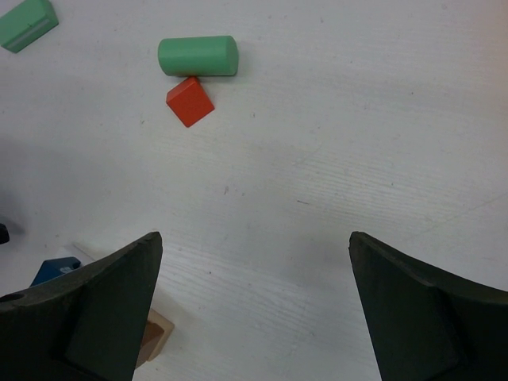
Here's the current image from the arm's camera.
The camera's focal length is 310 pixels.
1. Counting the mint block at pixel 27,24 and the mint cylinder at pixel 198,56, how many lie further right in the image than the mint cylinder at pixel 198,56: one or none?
none
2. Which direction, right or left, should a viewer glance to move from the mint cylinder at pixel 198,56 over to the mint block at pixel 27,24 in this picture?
left
